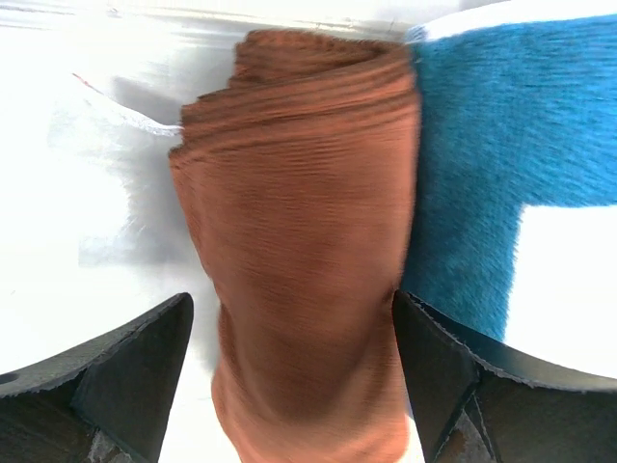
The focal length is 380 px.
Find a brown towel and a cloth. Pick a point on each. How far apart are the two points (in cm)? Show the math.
Brown towel: at (294, 163), depth ≈ 10.8 cm
Cloth: at (513, 245), depth ≈ 11.8 cm
Offset across the image ≈ 7.3 cm
Depth offset = 11.8 - 10.8 = 1.0 cm
Total distance = sqrt(offset across the image^2 + depth offset^2) = sqrt(7.3^2 + 1.0^2) = 7.4 cm
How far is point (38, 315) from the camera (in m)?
0.161
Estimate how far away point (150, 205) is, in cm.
15.1
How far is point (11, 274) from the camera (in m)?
0.150
